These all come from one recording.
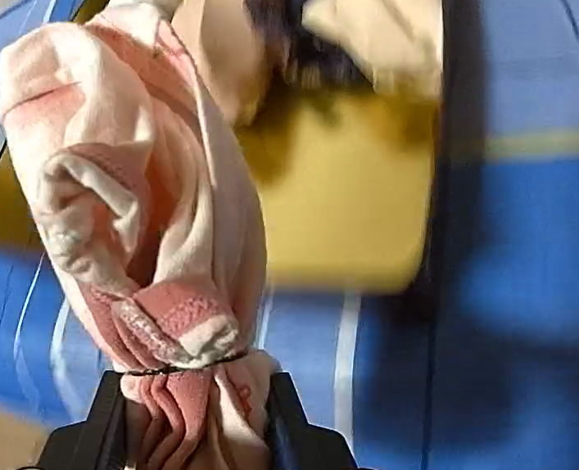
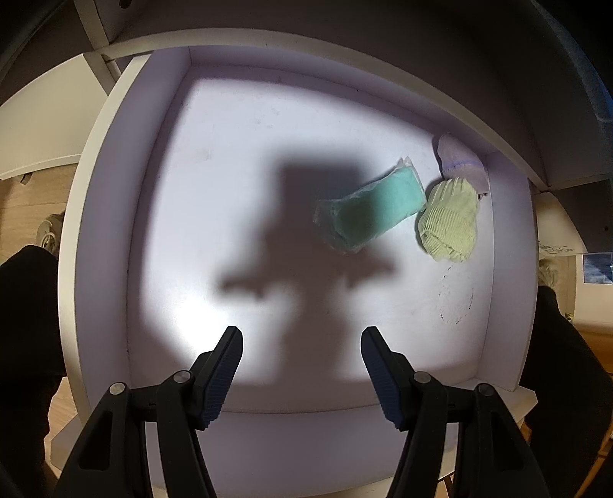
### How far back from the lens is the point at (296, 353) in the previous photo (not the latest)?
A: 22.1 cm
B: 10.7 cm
A: 22.1 cm

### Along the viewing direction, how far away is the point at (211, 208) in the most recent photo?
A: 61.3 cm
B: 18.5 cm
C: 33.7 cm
B: 18.5 cm

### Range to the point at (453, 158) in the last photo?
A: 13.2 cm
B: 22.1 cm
B: 22.1 cm

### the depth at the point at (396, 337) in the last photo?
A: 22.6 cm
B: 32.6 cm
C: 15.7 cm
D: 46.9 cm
A: 22.6 cm

